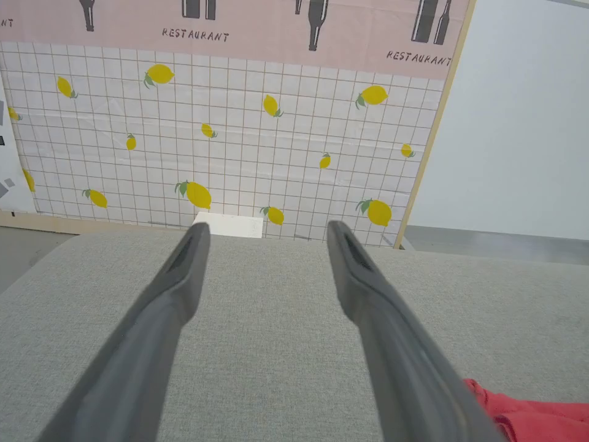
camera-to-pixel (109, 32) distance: 70 centimeters.
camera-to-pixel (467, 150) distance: 114 centimeters.
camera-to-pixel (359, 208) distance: 101 centimeters.
